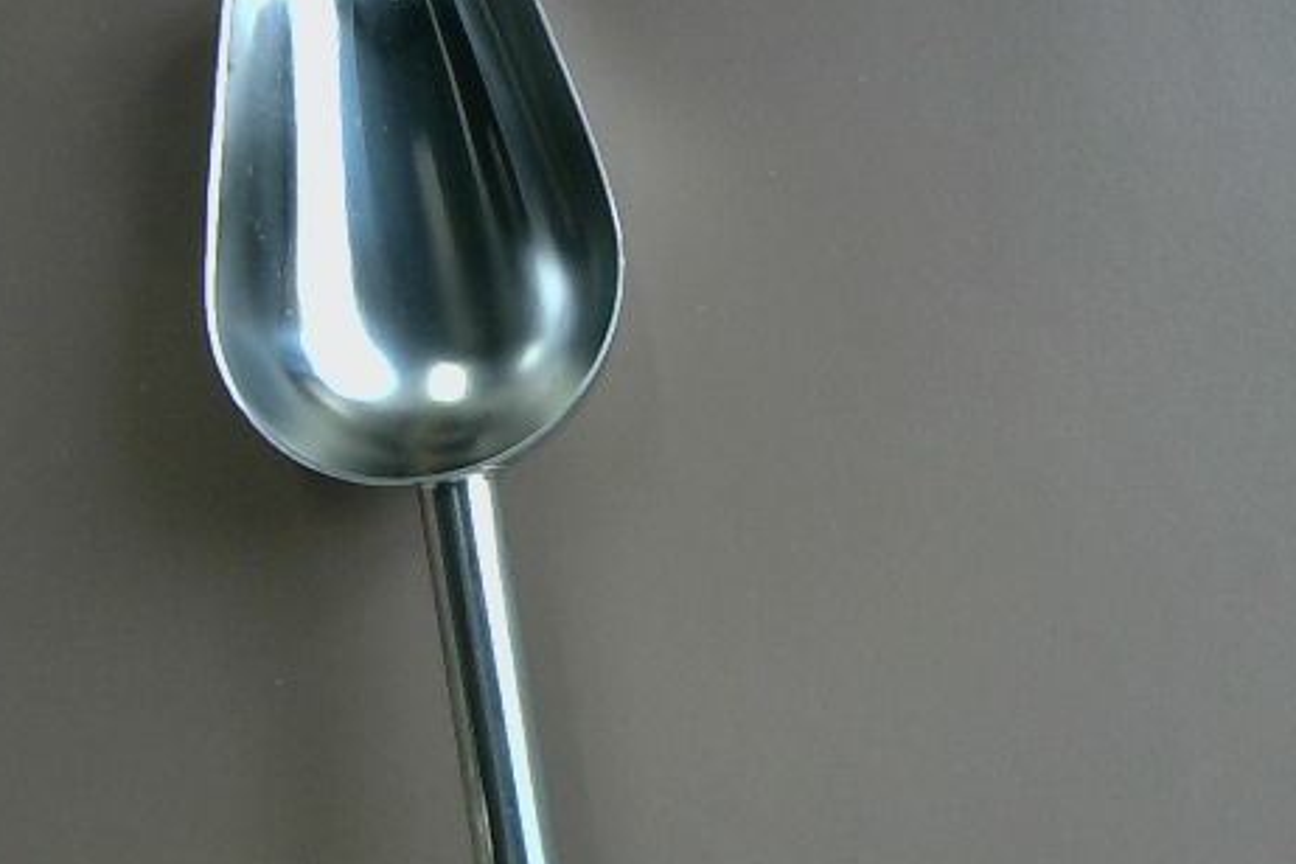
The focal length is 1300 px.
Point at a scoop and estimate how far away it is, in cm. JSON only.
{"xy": [416, 265], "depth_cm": 31.3}
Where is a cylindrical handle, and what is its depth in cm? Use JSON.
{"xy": [478, 618], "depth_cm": 31.0}
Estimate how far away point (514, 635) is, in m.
0.32
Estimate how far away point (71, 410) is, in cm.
33.6
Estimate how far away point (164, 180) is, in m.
0.33
